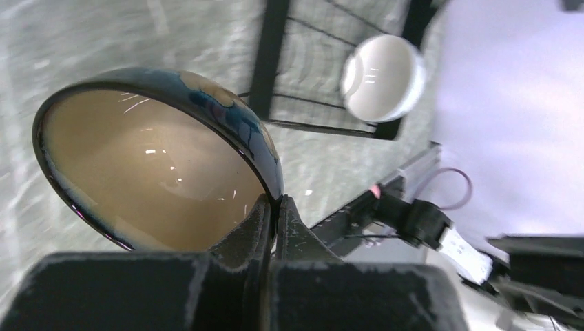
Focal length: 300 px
estimated depth of the point at (152, 45) = 28.0 cm
depth at the point at (547, 107) = 60.0 cm
more remote of the point at (135, 189) and the point at (83, 21) = The point at (83, 21)
camera depth of the point at (76, 38) = 24.2 cm
true distance the point at (135, 189) to the point at (266, 181) = 9.5 cm
the point at (80, 129) depth (from camera) = 14.5 cm
